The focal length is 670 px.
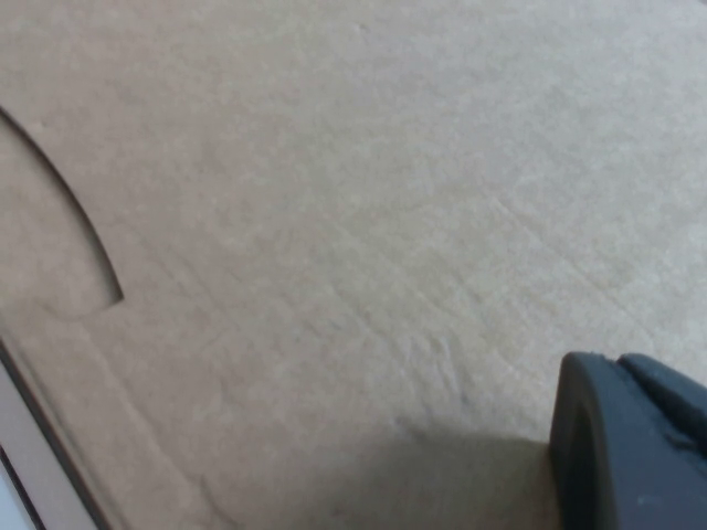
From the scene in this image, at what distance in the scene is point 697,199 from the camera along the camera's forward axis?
16.9cm

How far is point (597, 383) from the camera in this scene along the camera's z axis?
0.102 meters

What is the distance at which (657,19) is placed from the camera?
8.63 inches

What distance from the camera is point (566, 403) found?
10.9cm
